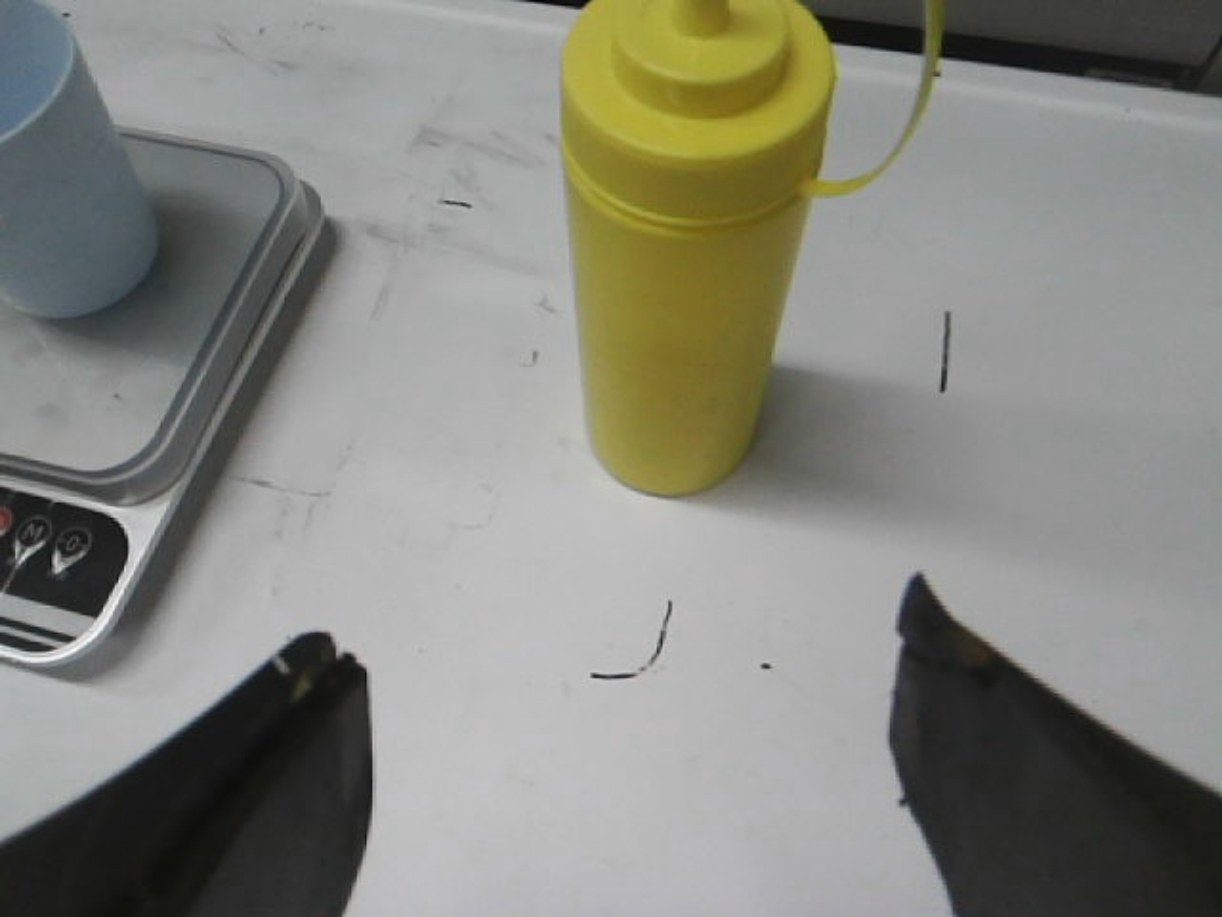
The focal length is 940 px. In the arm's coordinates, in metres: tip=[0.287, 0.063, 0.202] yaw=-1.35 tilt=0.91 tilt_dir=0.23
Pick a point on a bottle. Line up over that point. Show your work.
Bottle: at (694, 100)
Going straight down, the gripper lands at: (638, 881)
Offset right in the image ~ 0.016 m
Offset up in the image ~ 0.126 m
Image right, in the arm's axes = (cos(yaw), sin(yaw)) = (cos(-1.35), sin(-1.35)) = (0.219, -0.976)
Image up, in the arm's axes = (-sin(yaw), cos(yaw)) = (0.976, 0.219)
Move = offset right * image right + offset up * image up = 0.016 * (0.219, -0.976) + 0.126 * (0.976, 0.219) = (0.126, 0.012) m
Goal = tip + move = (0.287, 0.063) + (0.126, 0.012) = (0.413, 0.075) m
Length of the move = sqrt(0.126**2 + 0.012**2) = 0.127 m
Already lined up (within 0.02 m)? 0.127 >= 0.02, so no
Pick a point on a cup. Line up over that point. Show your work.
Cup: at (79, 230)
Going straight down, the gripper lands at: (638, 881)
Offset right in the image ~ -0.168 m
Offset up in the image ~ 0.178 m
Image right, in the arm's axes = (cos(yaw), sin(yaw)) = (cos(-1.35), sin(-1.35)) = (0.219, -0.976)
Image up, in the arm's axes = (-sin(yaw), cos(yaw)) = (0.976, 0.219)
Move = offset right * image right + offset up * image up = -0.168 * (0.219, -0.976) + 0.178 * (0.976, 0.219) = (0.137, 0.203) m
Goal = tip + move = (0.287, 0.063) + (0.137, 0.203) = (0.424, 0.266) m
Length of the move = sqrt(0.137**2 + 0.203**2) = 0.245 m
Already lined up (within 0.02 m)? 0.245 >= 0.02, so no
